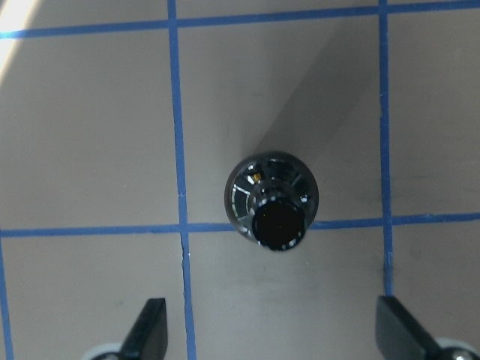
What's the left-right separation from the fingertips to the bottle (mm)? Use signs: + is right.
5
Is the bottle beyond where the jaws end up after a 40 mm advance along their pointing direction?
yep
How far is the bottle displaced vertically from the end effector's aim, in the end effector frame (mm)? Use signs: + is down.
-41
